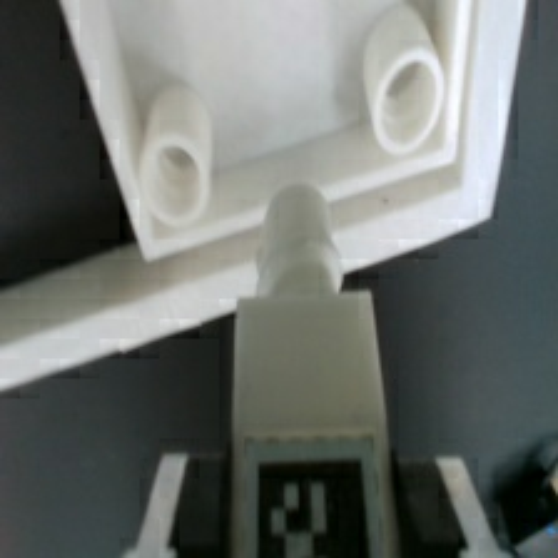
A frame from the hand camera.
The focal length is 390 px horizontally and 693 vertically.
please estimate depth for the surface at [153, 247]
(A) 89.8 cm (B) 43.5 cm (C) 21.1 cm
(C)

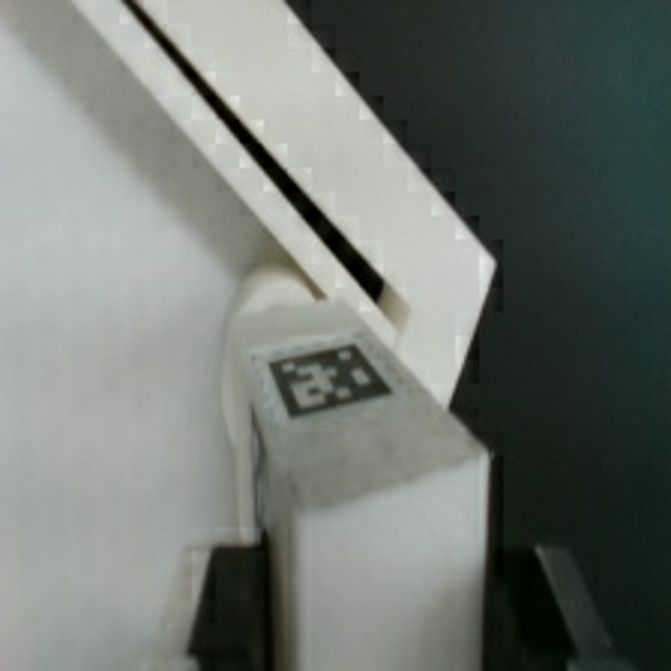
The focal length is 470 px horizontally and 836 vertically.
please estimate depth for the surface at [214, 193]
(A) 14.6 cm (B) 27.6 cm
(A)

